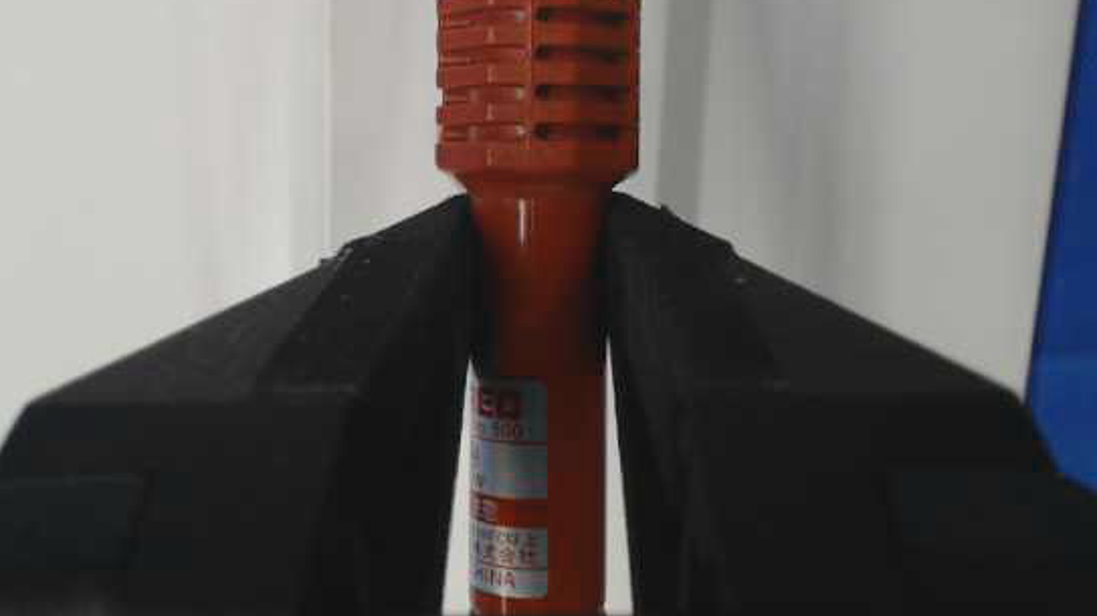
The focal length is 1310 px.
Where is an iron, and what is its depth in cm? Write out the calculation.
Position in the image: (536, 190)
Endpoints: (437, 141), (637, 141)
Size in the image = 637 − 437 = 200 px
True size ≈ 2.3 cm
Distance = focal length × true size / size in the image = 1310 × 2.3 / 200 = 15.1 cm
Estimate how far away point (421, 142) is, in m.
0.227
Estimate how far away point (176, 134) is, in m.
0.221
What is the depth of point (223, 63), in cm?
21.8
